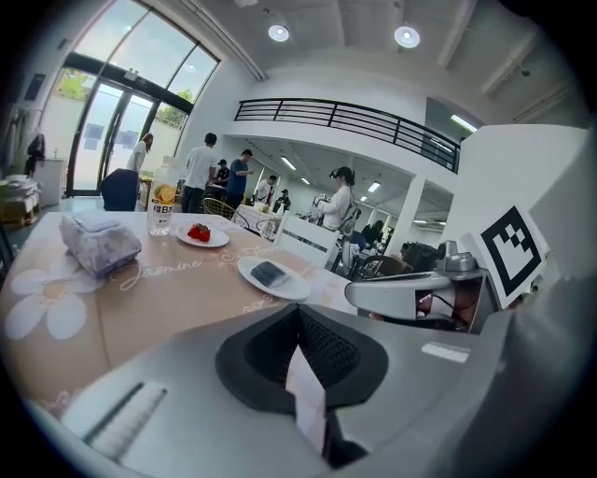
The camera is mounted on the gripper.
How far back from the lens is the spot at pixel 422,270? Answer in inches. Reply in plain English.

The spot at pixel 422,270 sits 59.6 in from the camera.

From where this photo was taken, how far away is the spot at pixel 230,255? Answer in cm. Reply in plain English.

From the lens, the spot at pixel 230,255 is about 33.4 cm away.

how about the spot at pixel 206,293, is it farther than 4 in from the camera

yes

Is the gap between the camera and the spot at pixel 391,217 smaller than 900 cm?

yes

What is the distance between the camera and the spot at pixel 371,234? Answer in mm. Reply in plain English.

From the lens, the spot at pixel 371,234 is about 2367 mm away.

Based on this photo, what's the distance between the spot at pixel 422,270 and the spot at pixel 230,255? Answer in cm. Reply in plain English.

The distance of the spot at pixel 422,270 from the spot at pixel 230,255 is about 222.8 cm.

